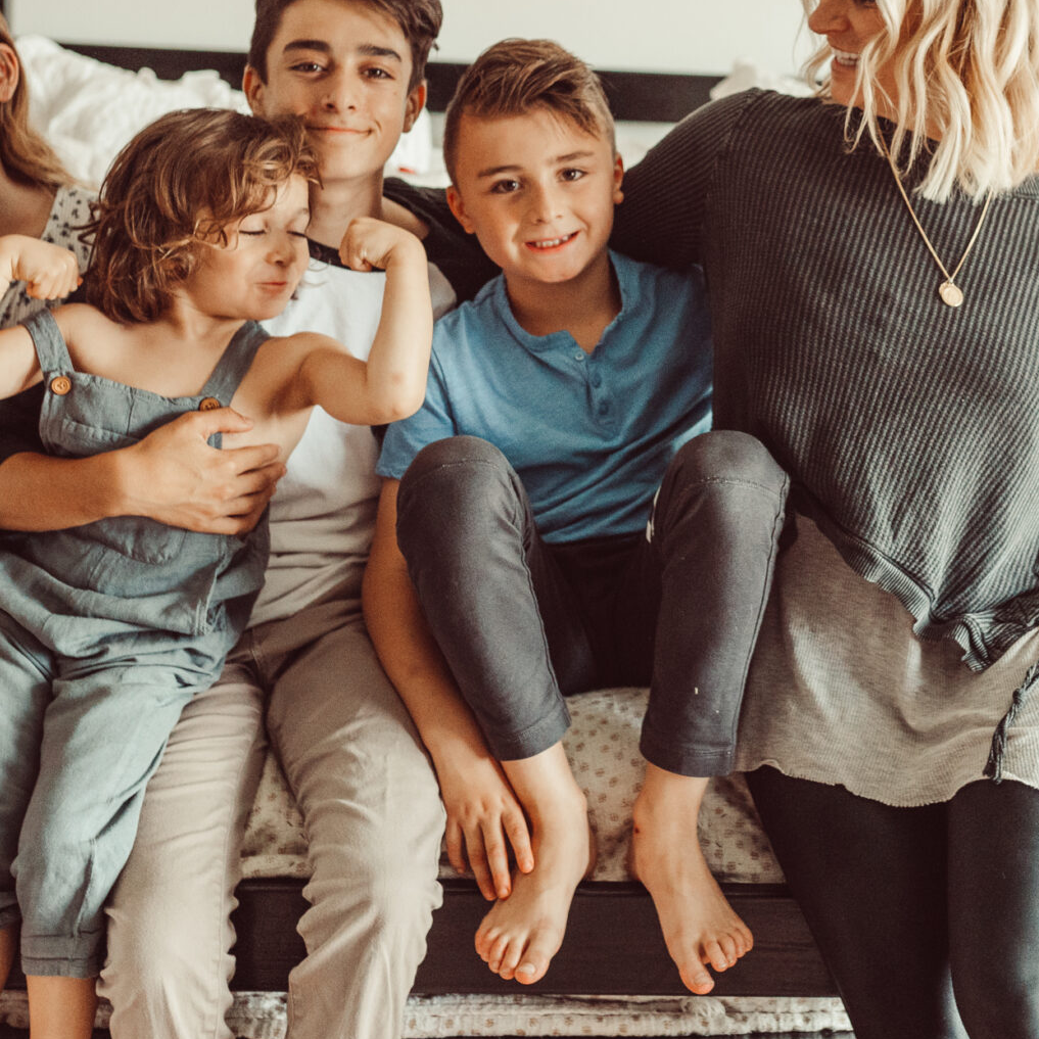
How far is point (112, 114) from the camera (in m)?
2.205
